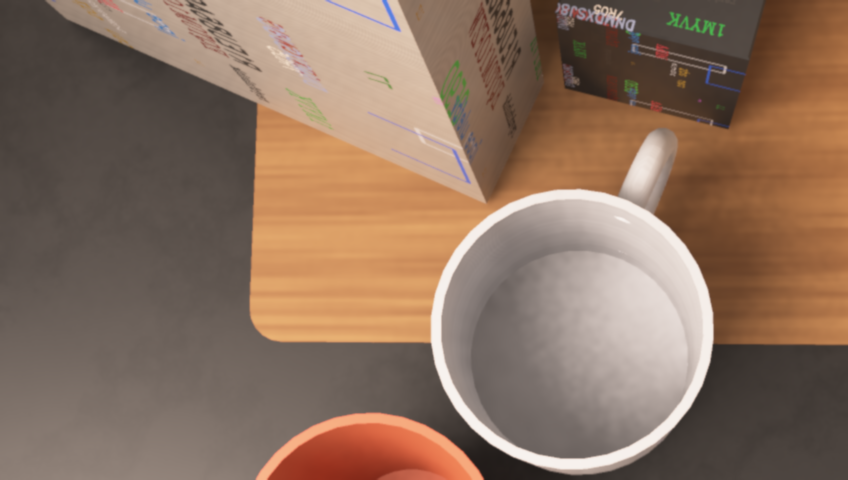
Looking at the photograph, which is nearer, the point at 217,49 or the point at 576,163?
the point at 217,49

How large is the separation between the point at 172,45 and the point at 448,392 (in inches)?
7.21

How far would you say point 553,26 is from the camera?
585 mm

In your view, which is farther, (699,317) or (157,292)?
(157,292)

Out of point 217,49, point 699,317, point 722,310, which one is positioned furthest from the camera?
point 722,310

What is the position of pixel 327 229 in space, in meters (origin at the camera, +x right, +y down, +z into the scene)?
(-0.038, -0.004, 0.583)

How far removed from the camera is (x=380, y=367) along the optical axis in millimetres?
571

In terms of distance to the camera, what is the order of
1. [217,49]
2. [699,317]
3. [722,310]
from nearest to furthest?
[699,317]
[217,49]
[722,310]

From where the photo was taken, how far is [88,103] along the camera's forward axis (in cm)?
60.6

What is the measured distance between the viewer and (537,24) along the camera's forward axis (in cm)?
58.6

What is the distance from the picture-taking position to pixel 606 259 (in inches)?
22.13

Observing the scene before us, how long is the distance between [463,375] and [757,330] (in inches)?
4.63

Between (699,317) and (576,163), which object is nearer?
(699,317)

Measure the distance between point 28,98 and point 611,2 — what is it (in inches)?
10.18

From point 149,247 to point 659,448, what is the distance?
0.217 meters

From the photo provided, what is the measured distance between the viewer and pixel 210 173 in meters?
0.594

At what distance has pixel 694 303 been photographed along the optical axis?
1.570 feet

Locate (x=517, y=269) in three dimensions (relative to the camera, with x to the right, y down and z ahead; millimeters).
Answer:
(36, 11, 565)

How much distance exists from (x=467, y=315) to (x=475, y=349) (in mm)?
34

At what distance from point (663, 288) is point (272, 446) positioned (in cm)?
16.3

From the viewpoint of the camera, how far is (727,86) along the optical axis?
513 millimetres

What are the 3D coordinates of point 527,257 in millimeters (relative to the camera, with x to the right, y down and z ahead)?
(39, 7, 554)

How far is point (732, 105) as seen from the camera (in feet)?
1.753
